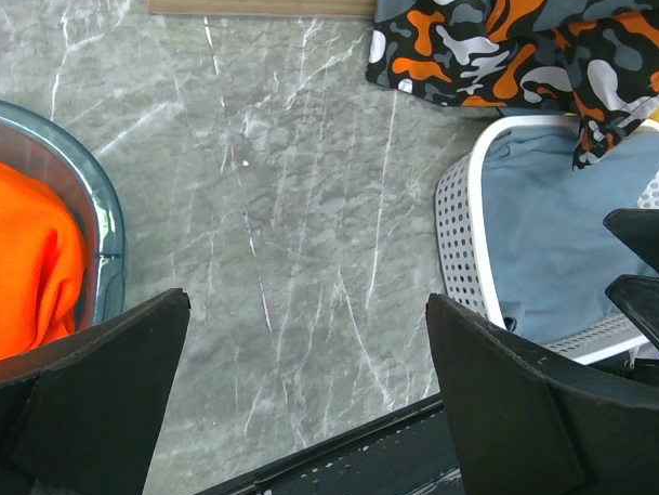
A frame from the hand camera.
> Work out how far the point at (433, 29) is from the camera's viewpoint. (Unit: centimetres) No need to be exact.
The camera is 39 cm from the point at (433, 29).
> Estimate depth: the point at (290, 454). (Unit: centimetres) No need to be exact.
36 cm.
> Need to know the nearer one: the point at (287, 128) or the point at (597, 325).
The point at (287, 128) sits closer.
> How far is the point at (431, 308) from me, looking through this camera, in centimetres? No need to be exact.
I'd say 15 cm.
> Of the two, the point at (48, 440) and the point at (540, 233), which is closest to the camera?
It looks like the point at (48, 440) is nearer.
